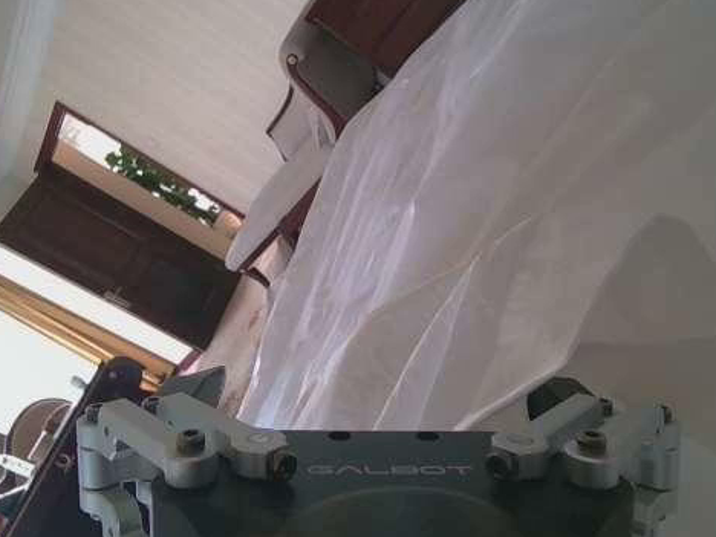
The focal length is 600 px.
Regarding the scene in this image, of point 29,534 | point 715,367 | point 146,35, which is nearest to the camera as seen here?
point 715,367

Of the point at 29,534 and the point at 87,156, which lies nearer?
the point at 29,534

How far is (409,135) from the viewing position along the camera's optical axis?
124.2 cm

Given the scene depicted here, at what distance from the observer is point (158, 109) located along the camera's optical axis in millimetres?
4422

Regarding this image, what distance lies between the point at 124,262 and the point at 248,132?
1783 mm

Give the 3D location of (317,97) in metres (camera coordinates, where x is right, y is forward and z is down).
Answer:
(-0.221, 3.210, -0.929)

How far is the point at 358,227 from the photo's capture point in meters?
1.220

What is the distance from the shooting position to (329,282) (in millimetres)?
1215

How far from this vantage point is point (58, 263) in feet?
16.382

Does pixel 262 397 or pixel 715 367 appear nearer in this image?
pixel 715 367

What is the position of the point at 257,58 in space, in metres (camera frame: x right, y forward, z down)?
(-0.674, 3.948, -1.408)

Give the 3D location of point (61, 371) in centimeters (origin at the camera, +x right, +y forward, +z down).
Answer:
(-273.9, 548.8, 94.9)

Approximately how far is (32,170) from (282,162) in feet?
7.763

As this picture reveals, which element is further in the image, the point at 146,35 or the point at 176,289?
the point at 176,289

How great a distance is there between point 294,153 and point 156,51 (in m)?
1.182

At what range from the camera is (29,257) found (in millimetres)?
4908

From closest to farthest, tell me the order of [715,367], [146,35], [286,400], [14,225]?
1. [715,367]
2. [286,400]
3. [146,35]
4. [14,225]

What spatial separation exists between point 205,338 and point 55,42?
2688mm

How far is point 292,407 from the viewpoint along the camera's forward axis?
40.92 inches

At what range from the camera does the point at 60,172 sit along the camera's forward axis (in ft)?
17.247

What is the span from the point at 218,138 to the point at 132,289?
64.77 inches

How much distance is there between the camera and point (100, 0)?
12.610 ft

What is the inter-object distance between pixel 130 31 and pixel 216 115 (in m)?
0.806
